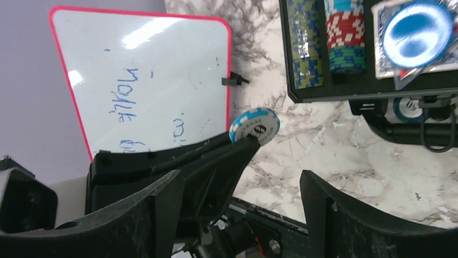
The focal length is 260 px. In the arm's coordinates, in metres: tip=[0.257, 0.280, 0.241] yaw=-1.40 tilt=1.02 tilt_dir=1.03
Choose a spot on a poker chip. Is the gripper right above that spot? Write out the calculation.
Poker chip: at (256, 123)
Spot straight below the gripper: (399, 125)
Offset right in the image ~ -0.031 m
Offset up in the image ~ 0.021 m
Image right, in the arm's axes = (cos(yaw), sin(yaw)) = (cos(-1.40), sin(-1.40)) = (0.170, -0.985)
Image up, in the arm's axes = (-sin(yaw), cos(yaw)) = (0.985, 0.170)
Move = offset right * image right + offset up * image up = -0.031 * (0.170, -0.985) + 0.021 * (0.985, 0.170) = (0.015, 0.034) m
Target = tip + move = (0.257, 0.280) + (0.015, 0.034) = (0.272, 0.314) m
Length of the move = sqrt(0.015**2 + 0.034**2) = 0.037 m
Lined up (within 0.02 m)? 0.037 >= 0.02, so no
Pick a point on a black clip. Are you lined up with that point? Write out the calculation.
Black clip: at (234, 81)
Spot straight below the gripper: (399, 125)
Offset right in the image ~ -0.269 m
Offset up in the image ~ 0.039 m
Image right, in the arm's axes = (cos(yaw), sin(yaw)) = (cos(-1.40), sin(-1.40)) = (0.170, -0.985)
Image up, in the arm's axes = (-sin(yaw), cos(yaw)) = (0.985, 0.170)
Move = offset right * image right + offset up * image up = -0.269 * (0.170, -0.985) + 0.039 * (0.985, 0.170) = (-0.007, 0.272) m
Target = tip + move = (0.257, 0.280) + (-0.007, 0.272) = (0.250, 0.552) m
Length of the move = sqrt((-0.007)**2 + 0.272**2) = 0.272 m
Lined up (within 0.02 m)? 0.272 >= 0.02, so no
